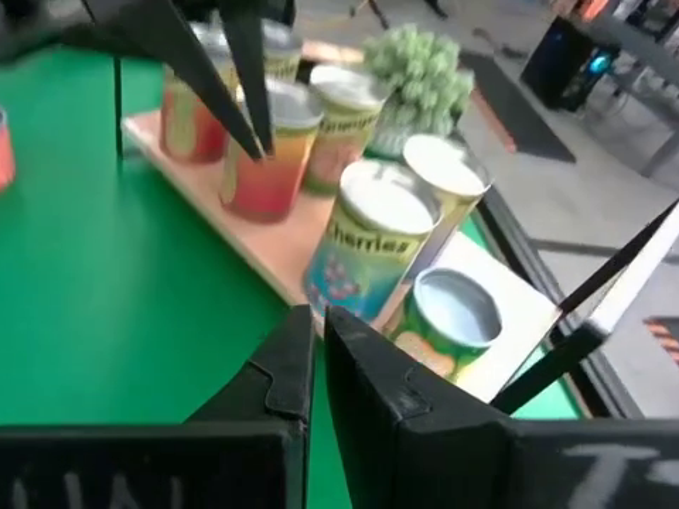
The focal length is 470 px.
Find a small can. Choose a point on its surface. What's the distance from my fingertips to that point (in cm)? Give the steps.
Where the fingertips would meet: pixel (328, 332), depth ≈ 10.9 cm
Small can: pixel (260, 184), depth ≈ 35.1 cm
Ahead = object depth − fingertip depth = 35.1 − 10.9 = 24.2 cm
Right of the fingertips ≈ -2.8 cm
Down from the fingertips ≈ -7.0 cm
Total distance = √(ahead² + right² + down²) = √(24.2² + (-2.8)² + (-7.0)²) = 25.3 cm
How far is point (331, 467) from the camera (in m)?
0.306
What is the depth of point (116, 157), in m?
0.474
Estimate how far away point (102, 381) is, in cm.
31.1
